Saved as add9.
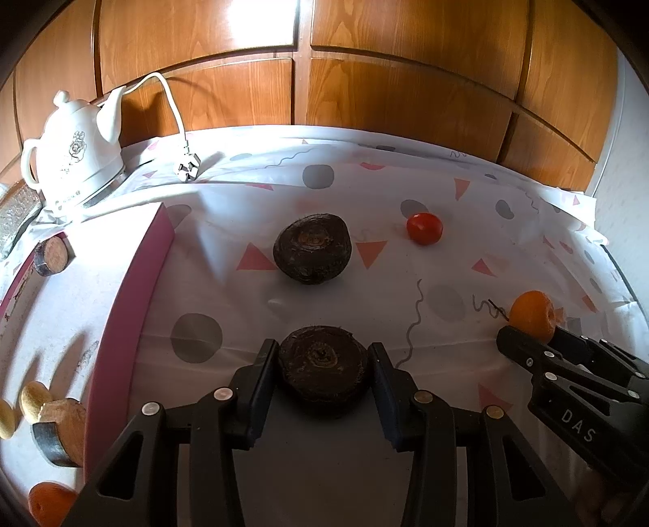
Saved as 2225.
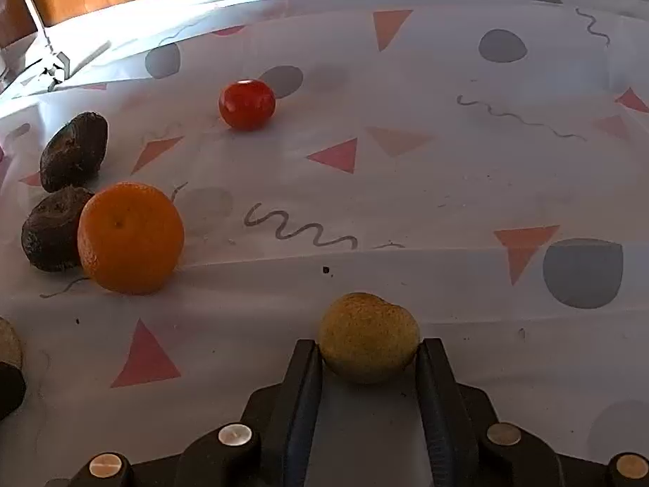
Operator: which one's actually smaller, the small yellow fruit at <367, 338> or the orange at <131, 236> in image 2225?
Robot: The small yellow fruit.
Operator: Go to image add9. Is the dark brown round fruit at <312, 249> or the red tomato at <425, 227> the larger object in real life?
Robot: The dark brown round fruit.
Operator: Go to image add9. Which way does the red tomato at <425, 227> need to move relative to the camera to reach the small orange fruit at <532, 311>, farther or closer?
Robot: Closer.
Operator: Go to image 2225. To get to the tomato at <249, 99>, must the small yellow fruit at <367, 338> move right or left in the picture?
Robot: Left.
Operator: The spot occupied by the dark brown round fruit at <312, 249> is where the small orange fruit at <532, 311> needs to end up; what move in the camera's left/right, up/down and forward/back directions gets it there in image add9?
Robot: 14.1 centimeters left, 3.7 centimeters up and 2.2 centimeters forward.
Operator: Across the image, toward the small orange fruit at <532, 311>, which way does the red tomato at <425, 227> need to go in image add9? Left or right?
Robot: Right.
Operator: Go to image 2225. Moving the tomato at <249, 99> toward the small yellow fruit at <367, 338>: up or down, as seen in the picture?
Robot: Down.
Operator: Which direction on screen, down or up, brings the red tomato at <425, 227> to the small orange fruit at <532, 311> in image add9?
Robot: Down.
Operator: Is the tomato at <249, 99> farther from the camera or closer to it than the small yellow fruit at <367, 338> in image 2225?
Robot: Farther.
